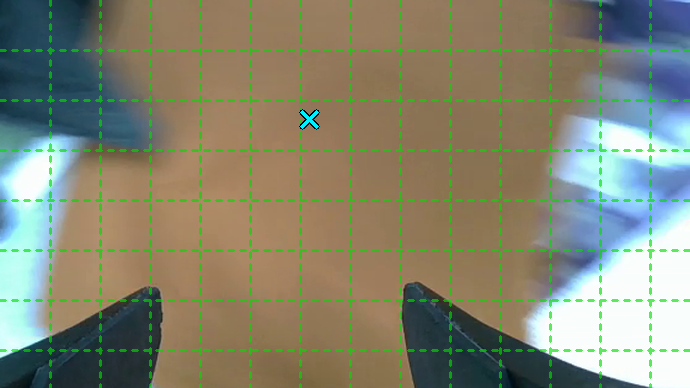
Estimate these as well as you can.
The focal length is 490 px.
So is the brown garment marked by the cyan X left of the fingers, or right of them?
From what I can see, right.

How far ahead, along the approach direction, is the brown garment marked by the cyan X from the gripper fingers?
15.1 cm from the fingertips.

